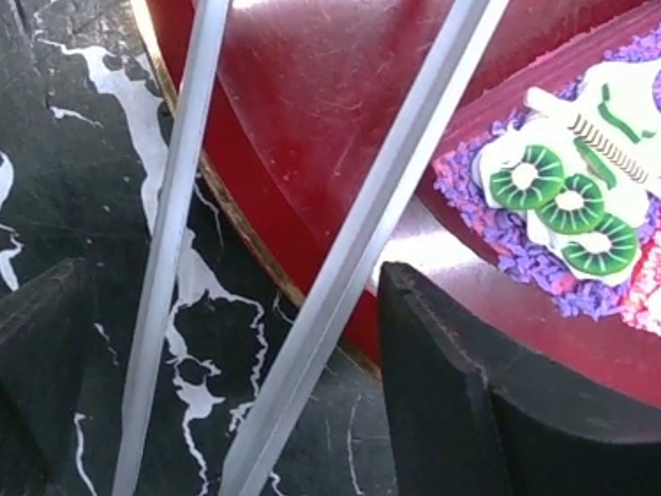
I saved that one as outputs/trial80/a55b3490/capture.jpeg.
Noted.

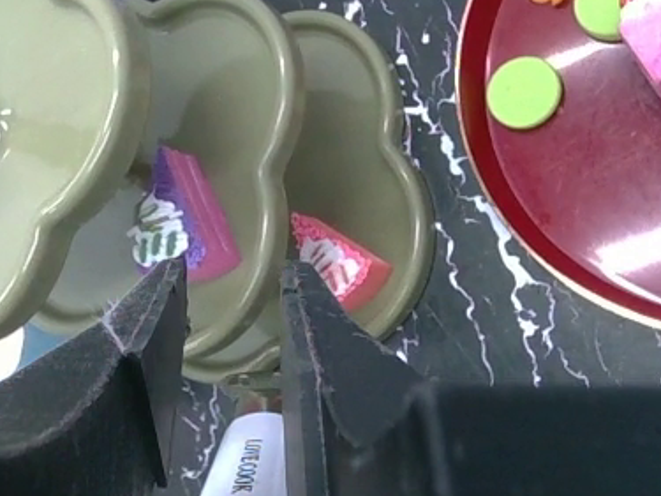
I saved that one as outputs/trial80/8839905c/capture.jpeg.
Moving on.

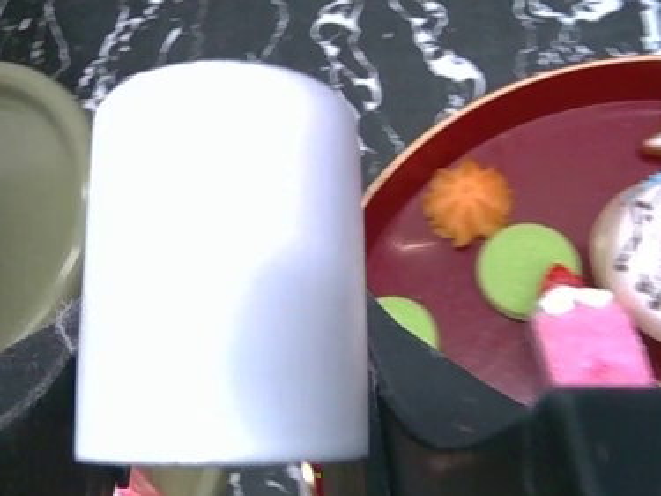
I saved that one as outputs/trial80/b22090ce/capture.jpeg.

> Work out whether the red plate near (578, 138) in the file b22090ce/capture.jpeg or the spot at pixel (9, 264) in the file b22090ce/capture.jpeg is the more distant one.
The red plate near (578, 138) in the file b22090ce/capture.jpeg.
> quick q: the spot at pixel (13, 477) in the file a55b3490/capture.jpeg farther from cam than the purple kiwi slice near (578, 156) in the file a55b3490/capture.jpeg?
No.
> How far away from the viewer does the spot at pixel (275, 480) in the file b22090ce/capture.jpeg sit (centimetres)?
36.5 centimeters.
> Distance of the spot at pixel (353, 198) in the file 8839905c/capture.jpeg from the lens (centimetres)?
52.3 centimeters.
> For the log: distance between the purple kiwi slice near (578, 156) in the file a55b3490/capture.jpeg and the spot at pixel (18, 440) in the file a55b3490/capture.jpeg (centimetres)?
10.6 centimeters.
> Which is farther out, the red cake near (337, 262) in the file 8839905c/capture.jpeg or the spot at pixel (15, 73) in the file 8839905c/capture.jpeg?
The red cake near (337, 262) in the file 8839905c/capture.jpeg.
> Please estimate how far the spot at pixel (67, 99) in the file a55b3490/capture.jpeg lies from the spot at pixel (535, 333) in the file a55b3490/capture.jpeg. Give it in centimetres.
12.0 centimeters.
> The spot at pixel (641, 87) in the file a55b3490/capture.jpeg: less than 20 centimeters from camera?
Yes.
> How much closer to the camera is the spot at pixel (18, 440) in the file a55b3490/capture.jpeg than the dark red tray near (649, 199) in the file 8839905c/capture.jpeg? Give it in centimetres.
35.6 centimeters.
